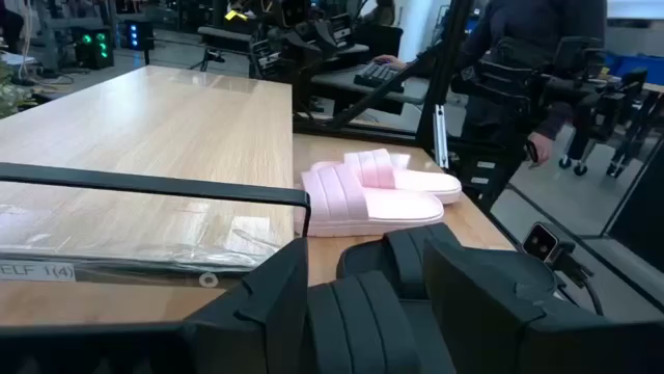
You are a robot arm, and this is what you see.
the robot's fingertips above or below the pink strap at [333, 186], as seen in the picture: below
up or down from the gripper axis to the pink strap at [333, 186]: down
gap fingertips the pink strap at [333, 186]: 32.1cm
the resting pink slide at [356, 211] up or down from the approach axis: down
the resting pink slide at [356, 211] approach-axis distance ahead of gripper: 28.4cm
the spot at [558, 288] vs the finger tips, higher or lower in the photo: lower
